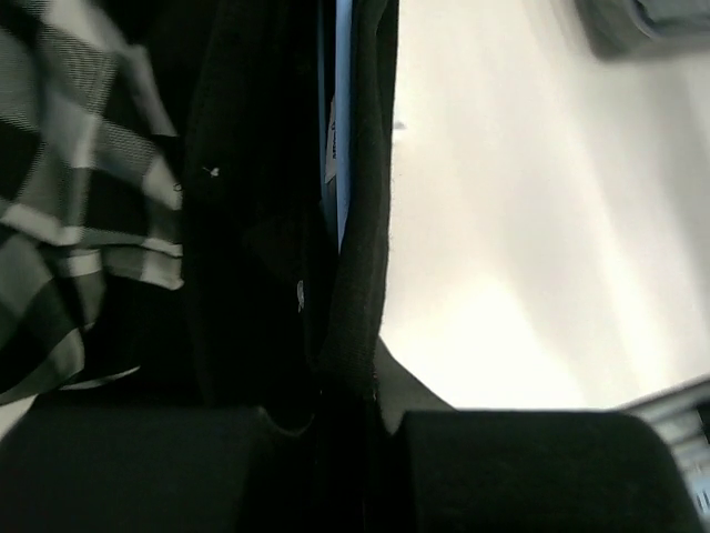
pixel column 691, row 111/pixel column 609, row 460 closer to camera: pixel column 609, row 460
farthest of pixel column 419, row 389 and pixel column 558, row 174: pixel column 558, row 174
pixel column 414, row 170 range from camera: 47.2 centimetres
